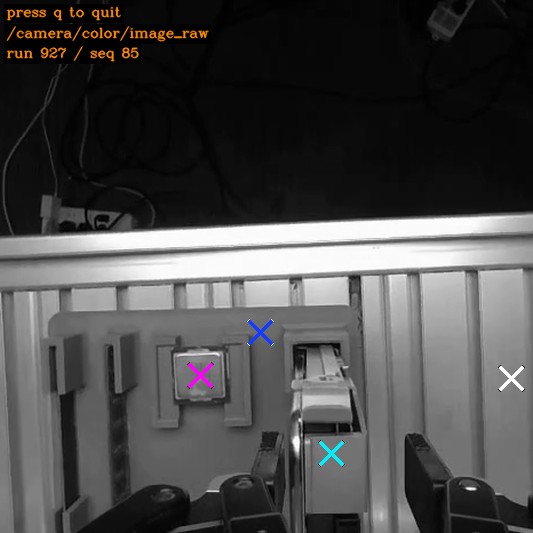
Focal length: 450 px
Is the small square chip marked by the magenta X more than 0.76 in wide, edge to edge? yes
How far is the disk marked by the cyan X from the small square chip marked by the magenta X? about 6.3 in
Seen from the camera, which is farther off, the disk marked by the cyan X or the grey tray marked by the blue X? the grey tray
